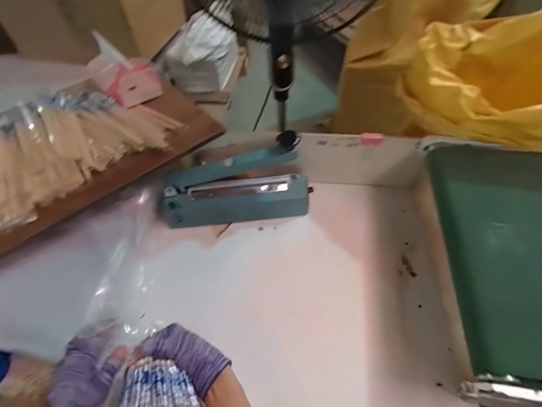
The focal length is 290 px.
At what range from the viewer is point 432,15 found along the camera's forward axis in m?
1.116

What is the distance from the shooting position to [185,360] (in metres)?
0.386

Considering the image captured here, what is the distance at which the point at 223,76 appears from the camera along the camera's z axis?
158.3cm

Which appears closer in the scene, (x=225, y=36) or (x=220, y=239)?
(x=220, y=239)

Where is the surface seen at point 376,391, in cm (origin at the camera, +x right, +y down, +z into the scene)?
(16.3, 28.9, 45.0)

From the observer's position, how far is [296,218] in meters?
0.652

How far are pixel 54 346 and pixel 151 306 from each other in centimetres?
15.4

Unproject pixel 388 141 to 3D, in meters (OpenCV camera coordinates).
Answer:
(0.243, -0.128, 0.607)

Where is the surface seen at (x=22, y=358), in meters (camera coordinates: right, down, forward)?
(-0.424, 0.265, 0.499)

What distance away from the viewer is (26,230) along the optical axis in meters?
0.465

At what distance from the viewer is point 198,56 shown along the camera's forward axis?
1373 mm

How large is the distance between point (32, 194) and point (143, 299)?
255 millimetres

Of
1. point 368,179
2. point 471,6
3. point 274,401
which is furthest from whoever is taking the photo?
point 471,6

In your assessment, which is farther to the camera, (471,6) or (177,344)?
(471,6)

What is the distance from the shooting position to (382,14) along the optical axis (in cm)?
116.6

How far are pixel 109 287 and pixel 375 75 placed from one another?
1.261 meters

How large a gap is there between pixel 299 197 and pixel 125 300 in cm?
38.4

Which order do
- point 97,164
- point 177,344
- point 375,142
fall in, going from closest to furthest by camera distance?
point 177,344 < point 97,164 < point 375,142

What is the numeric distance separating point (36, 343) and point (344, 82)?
133.6cm

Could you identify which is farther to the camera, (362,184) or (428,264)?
(362,184)

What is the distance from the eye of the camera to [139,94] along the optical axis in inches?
26.08

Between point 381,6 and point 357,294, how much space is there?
3.755 feet

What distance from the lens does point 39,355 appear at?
491 mm
